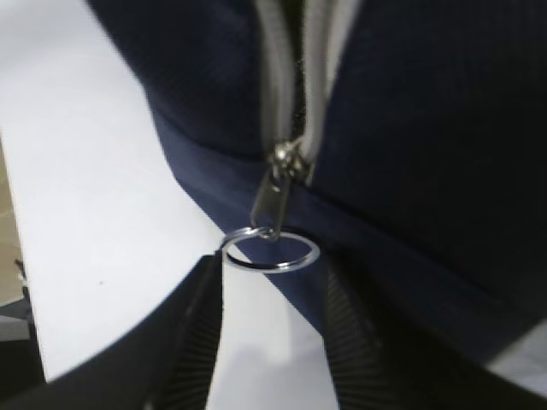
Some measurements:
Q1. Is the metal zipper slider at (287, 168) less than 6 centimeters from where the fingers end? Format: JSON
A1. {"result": true}

